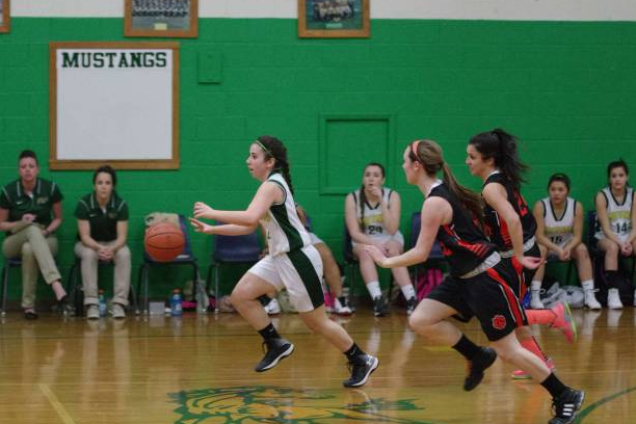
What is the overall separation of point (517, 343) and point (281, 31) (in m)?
8.73

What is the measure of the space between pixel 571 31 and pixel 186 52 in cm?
384

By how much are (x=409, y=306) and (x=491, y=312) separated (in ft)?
23.4

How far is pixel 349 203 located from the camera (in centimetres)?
1628

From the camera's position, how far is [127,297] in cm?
1567

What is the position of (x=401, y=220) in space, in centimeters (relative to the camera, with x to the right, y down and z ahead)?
(82, 9, 1717)

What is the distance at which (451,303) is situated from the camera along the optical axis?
9.25 meters

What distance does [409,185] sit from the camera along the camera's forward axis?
673 inches

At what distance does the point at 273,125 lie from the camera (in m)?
16.9

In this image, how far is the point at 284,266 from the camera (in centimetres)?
992

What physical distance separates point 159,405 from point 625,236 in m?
8.49

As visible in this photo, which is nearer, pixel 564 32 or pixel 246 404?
pixel 246 404

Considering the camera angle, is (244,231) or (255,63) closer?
(244,231)

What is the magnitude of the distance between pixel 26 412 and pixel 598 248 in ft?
29.1

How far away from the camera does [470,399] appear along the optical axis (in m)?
9.52

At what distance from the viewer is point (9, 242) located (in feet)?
51.4

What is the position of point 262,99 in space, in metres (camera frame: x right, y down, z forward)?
(-0.54, -1.09, 16.90)

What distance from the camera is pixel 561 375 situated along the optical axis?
35.2 ft

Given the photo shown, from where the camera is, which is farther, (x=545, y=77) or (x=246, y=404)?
(x=545, y=77)

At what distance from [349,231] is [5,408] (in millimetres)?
7388

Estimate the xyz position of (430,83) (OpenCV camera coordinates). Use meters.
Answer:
(1.11, -1.26, 17.15)
